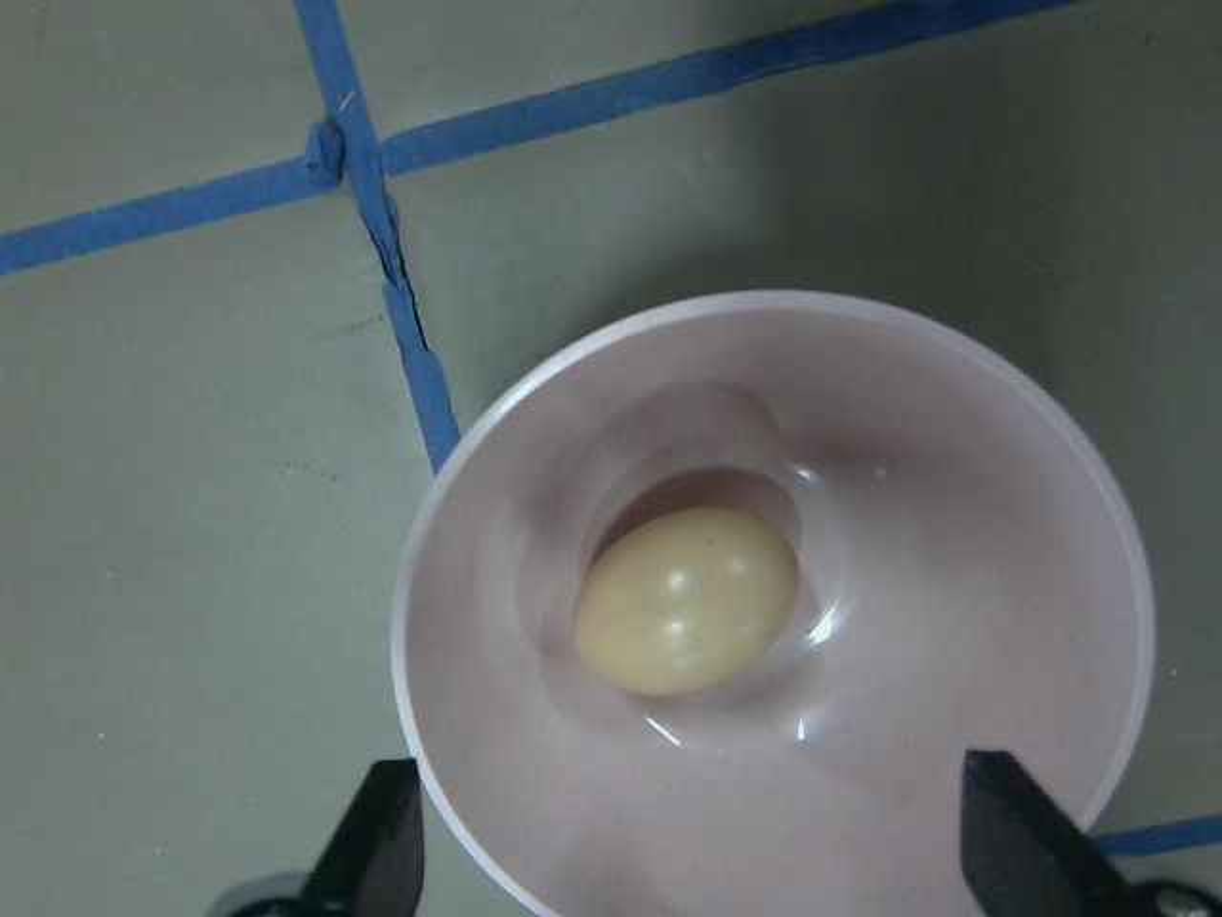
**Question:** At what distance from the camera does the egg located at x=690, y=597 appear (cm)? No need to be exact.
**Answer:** 21 centimeters

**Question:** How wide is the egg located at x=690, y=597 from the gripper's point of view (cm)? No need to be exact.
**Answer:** 6 centimeters

